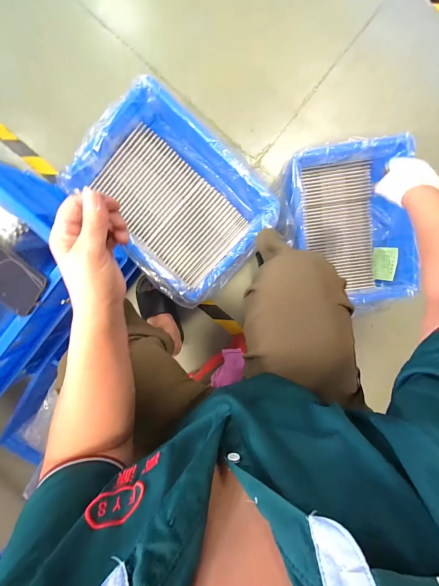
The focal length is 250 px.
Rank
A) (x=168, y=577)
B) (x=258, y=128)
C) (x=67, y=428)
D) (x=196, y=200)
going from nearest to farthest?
(x=168, y=577) < (x=67, y=428) < (x=196, y=200) < (x=258, y=128)

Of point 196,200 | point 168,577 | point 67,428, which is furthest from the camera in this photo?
point 196,200

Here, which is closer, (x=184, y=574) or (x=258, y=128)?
(x=184, y=574)

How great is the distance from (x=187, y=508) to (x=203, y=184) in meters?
0.588

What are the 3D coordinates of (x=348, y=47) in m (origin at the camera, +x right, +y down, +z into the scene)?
(0.347, -0.656, 0.667)

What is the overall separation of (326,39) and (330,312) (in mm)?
878

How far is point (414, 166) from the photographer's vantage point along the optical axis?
44.6cm

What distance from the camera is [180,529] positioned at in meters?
0.162

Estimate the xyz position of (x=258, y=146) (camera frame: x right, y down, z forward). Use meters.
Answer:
(0.114, -0.426, 0.727)

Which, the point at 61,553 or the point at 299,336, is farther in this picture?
the point at 299,336

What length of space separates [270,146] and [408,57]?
1.415 feet

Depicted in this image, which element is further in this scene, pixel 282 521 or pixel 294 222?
pixel 294 222

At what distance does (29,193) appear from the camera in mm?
452

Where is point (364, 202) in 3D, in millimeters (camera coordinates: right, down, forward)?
(416, -260, 713)

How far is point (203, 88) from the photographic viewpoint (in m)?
0.834

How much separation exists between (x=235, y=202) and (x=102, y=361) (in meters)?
0.522

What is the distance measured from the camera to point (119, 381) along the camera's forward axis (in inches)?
12.16

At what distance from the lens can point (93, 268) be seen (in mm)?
238

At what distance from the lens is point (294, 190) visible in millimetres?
633

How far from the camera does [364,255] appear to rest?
2.473 ft

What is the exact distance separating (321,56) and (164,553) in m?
1.058

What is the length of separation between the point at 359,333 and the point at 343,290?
58.4 cm

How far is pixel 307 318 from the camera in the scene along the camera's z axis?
317 millimetres
